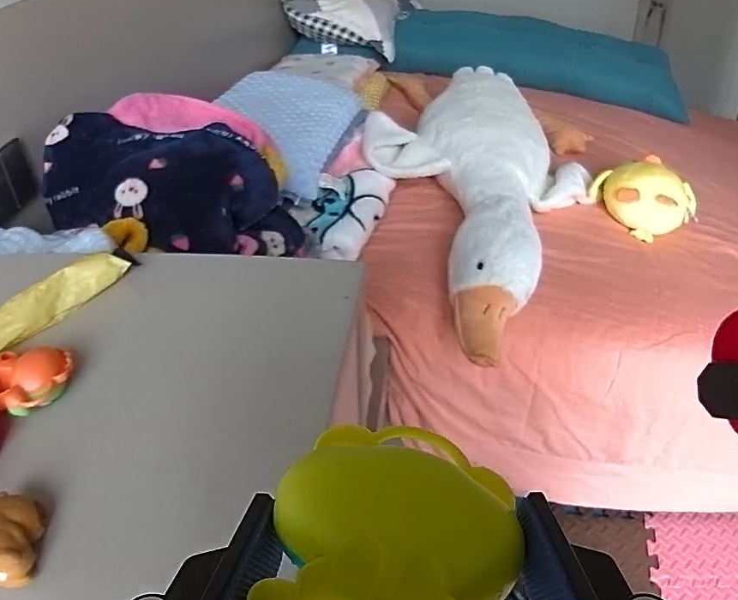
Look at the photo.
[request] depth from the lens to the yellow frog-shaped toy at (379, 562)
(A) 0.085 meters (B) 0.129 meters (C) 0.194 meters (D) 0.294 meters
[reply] A
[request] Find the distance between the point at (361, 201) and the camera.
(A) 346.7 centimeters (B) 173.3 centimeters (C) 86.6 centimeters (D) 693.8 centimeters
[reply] C
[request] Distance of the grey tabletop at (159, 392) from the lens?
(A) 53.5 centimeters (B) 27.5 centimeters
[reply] B
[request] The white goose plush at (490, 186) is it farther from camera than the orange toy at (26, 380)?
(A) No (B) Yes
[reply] B
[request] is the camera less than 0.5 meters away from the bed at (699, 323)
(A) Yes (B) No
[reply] B
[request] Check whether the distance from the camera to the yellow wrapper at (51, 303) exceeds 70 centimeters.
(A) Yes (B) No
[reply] B
